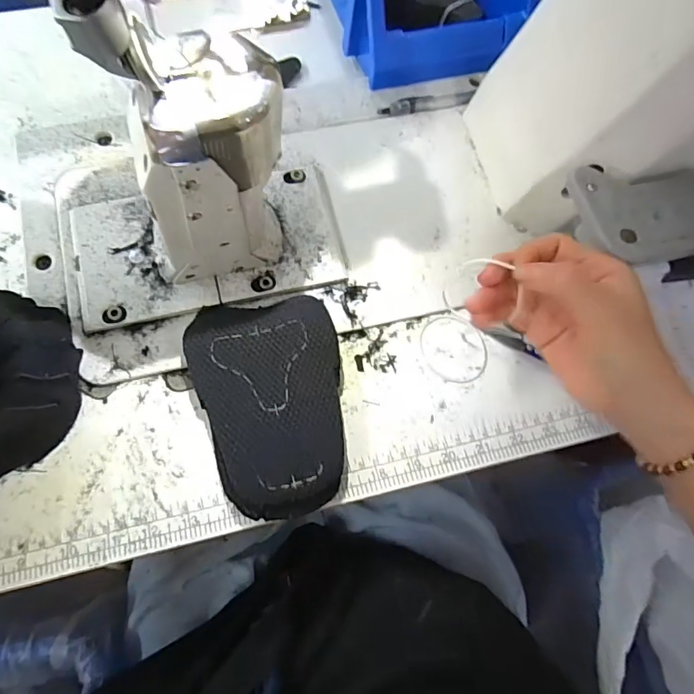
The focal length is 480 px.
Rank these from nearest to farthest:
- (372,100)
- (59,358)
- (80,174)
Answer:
(59,358), (80,174), (372,100)

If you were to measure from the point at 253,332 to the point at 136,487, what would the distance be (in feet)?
0.427

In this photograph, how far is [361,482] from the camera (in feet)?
1.118

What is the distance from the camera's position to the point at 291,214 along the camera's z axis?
14.72 inches

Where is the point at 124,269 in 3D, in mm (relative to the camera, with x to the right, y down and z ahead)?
(-169, -59, 341)

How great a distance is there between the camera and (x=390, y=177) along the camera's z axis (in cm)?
40.2

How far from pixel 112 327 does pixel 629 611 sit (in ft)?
1.571

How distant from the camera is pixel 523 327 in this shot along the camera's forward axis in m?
0.333

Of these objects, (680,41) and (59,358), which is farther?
(59,358)

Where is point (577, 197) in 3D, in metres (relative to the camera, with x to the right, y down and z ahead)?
(0.144, -0.098, 0.323)

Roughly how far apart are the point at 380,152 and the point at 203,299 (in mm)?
198

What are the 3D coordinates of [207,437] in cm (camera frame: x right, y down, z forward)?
(-10.0, 6.2, 33.4)

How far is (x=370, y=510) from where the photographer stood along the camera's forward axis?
1.671 feet

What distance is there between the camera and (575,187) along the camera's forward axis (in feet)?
1.066

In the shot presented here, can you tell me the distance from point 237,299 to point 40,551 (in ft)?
0.686

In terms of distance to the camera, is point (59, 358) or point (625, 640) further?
point (625, 640)

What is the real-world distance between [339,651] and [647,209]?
1.202ft

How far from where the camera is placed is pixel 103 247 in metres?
0.341

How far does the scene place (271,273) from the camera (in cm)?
36.1

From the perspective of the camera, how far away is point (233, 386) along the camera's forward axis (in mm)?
324

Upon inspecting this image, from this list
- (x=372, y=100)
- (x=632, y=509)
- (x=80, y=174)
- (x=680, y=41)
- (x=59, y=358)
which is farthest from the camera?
(x=632, y=509)

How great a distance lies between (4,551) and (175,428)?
12.7 cm

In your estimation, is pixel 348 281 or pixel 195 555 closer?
pixel 348 281
